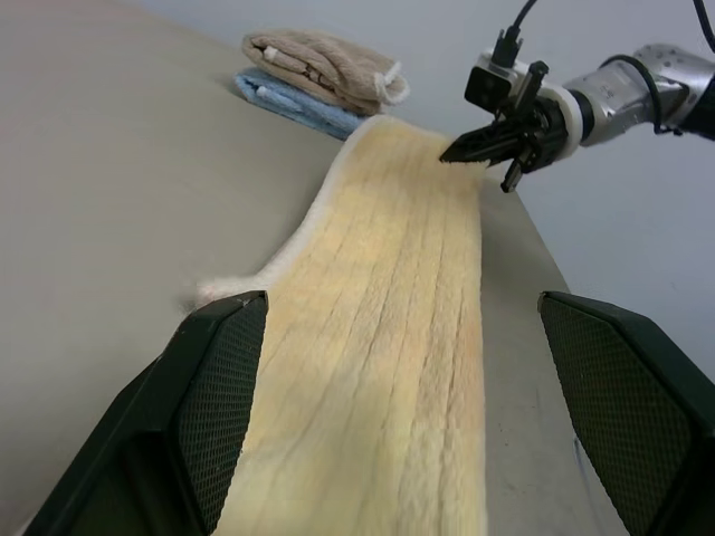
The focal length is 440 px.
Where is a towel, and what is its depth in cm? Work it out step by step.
Position in the image: (343, 73)
Endpoints: (244, 37), (406, 97)
Apparent size = √((406 − 244)² + (97 − 37)²) = 173 px
Real size ≈ 17.7 cm
Depth = focal length × real size / apparent size = 440 × 17.7 / 173 = 45.0 cm
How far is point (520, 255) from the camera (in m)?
0.414
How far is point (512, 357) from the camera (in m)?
0.260
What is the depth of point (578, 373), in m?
0.087
